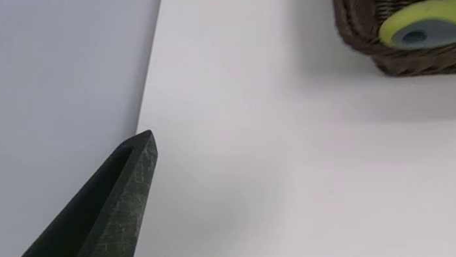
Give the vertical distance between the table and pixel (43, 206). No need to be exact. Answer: Roughly 9 cm
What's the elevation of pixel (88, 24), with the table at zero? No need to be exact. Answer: Roughly 10 cm
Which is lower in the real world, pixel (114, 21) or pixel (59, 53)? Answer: Pixel (114, 21)
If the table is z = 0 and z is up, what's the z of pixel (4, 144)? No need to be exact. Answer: Roughly 14 cm
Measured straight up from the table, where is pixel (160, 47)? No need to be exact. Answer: Roughly 0 cm
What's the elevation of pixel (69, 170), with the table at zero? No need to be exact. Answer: Roughly 7 cm
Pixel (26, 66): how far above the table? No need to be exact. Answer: Roughly 15 cm
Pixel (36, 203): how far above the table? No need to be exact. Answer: Roughly 10 cm
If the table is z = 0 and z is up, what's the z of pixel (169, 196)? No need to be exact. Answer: Roughly 0 cm
